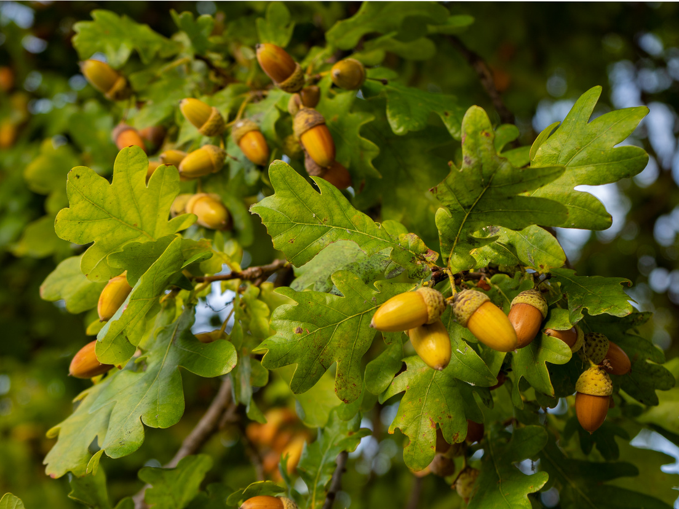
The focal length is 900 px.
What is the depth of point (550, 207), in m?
0.339
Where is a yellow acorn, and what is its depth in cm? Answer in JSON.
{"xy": [409, 310], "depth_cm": 32.1}
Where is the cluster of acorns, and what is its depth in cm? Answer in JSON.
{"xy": [503, 337], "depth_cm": 31.9}
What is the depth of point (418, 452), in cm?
35.4
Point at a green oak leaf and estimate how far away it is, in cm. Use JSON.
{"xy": [488, 194], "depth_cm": 34.0}
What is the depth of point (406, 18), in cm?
47.3
